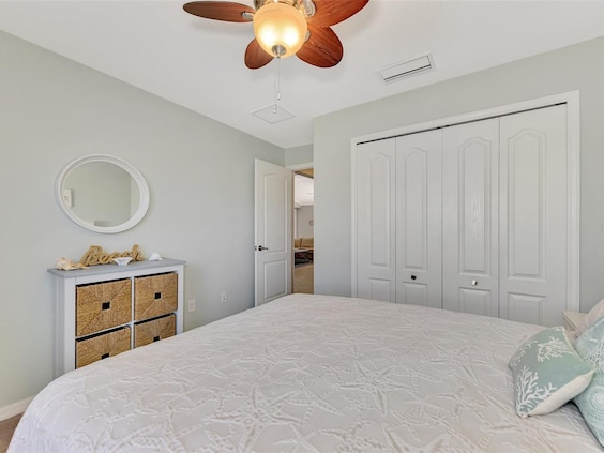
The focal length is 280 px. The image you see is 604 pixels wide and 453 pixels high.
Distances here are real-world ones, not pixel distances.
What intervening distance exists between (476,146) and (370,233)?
113cm

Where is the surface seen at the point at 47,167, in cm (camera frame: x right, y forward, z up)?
(-178, 186, 41)

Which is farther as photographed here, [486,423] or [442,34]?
[442,34]

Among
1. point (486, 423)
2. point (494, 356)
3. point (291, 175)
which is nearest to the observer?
point (486, 423)

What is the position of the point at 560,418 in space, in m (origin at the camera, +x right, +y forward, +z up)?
(0.67, 0.74, -0.50)

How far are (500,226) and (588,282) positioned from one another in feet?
1.95

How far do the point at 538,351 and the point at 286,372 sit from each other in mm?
811

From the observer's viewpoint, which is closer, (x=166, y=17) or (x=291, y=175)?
(x=166, y=17)

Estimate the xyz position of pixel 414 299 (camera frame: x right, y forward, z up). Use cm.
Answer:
(101, 251, -65)

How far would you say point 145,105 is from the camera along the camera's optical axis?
244 cm

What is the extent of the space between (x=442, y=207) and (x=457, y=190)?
0.58ft

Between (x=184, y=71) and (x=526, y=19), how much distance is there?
2.32 metres

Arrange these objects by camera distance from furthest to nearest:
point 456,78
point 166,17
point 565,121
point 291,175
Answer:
1. point 291,175
2. point 456,78
3. point 565,121
4. point 166,17

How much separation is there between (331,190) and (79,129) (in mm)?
2228

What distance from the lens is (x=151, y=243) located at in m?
2.48

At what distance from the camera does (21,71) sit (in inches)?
69.0

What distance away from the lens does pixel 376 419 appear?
0.72 metres

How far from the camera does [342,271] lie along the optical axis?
2879 millimetres

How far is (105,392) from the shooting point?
0.80 metres

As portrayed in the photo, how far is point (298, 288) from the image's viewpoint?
5113 mm

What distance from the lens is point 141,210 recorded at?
2.39m

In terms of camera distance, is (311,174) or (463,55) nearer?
(463,55)

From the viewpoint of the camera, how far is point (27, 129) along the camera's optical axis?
177 cm
